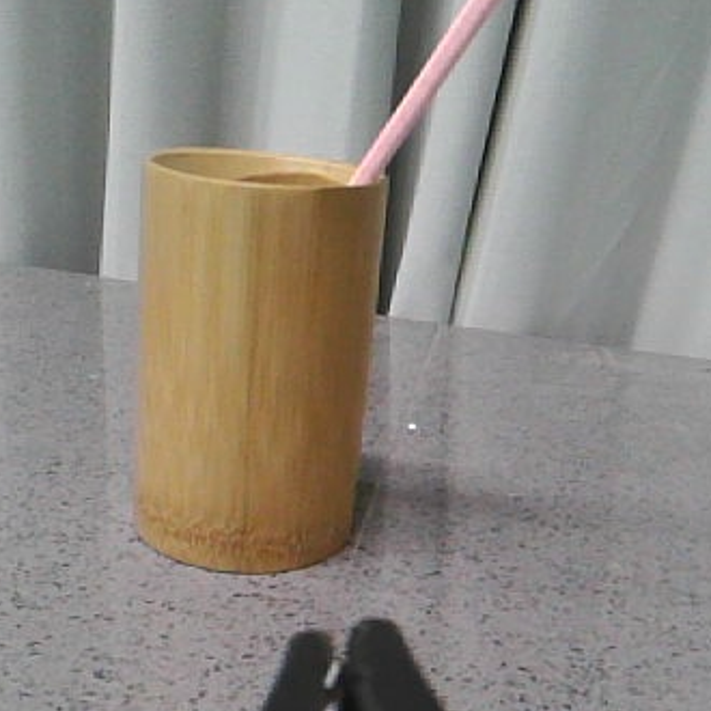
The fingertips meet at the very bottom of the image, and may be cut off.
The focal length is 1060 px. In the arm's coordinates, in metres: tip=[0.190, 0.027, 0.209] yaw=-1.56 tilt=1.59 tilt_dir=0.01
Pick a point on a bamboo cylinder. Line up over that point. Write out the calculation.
Bamboo cylinder: pixel (257, 360)
Going straight down, the gripper lands: below the picture
Offset right in the picture ≈ -0.030 m
Offset up in the picture ≈ 0.211 m
Picture right, in the arm's axes = (cos(yaw), sin(yaw)) = (cos(-1.56), sin(-1.56)) = (0.011, -1.000)
Picture up, in the arm's axes = (-sin(yaw), cos(yaw)) = (1.000, 0.011)
Move = offset right × picture right + offset up × picture up = -0.030 × (0.011, -1.000) + 0.211 × (1.000, 0.011) = (0.211, 0.032) m
New position = tip + move = (0.190, 0.027) + (0.211, 0.032) = (0.401, 0.059) m
Length of the move = √(0.211² + 0.032²) = 0.213 m
Lined up already (within 0.02 m)? 0.213 ≥ 0.02, so no
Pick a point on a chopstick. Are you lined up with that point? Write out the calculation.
Chopstick: pixel (447, 50)
Going straight down, the gripper lands: below the picture
Offset right in the picture ≈ 0.025 m
Offset up in the picture ≈ 0.237 m
Picture right, in the arm's axes = (cos(yaw), sin(yaw)) = (cos(-1.56), sin(-1.56)) = (0.011, -1.000)
Picture up, in the arm's axes = (-sin(yaw), cos(yaw)) = (1.000, 0.011)
Move = offset right × picture right + offset up × picture up = 0.025 × (0.011, -1.000) + 0.237 × (1.000, 0.011) = (0.237, -0.022) m
New position = tip + move = (0.190, 0.027) + (0.237, -0.022) = (0.427, 0.005) m
Length of the move = √(0.237² + (-0.022)²) = 0.238 m
Lined up (within 0.02 m)? 0.238 ≥ 0.02, so no
